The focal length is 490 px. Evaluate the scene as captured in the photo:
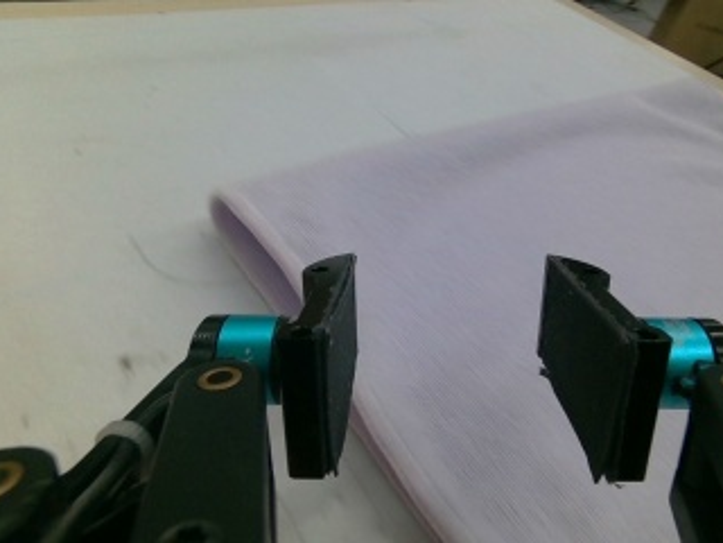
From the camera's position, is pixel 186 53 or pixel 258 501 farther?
pixel 186 53

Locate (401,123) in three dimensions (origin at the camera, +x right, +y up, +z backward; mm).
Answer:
(23, 83, -274)

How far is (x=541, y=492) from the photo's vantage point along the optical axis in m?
0.140

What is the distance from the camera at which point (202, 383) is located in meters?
0.069

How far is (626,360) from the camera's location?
68 millimetres

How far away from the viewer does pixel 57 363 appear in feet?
0.491

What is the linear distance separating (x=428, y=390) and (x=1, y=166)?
18.7 centimetres

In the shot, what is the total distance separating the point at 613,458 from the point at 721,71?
9.710ft

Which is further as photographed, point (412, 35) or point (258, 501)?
point (412, 35)

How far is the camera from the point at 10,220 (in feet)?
0.606

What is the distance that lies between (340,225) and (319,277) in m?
0.117

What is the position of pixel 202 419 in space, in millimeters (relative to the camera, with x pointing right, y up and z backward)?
(-20, -18, -62)

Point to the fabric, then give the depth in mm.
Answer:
(509, 227), 223 mm

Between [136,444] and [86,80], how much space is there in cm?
24.8

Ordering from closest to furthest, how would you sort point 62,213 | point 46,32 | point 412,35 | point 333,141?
point 62,213, point 333,141, point 46,32, point 412,35

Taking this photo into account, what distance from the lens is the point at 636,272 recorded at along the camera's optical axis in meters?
0.215

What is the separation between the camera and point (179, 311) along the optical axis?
16.8 cm

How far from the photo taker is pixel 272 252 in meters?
0.187
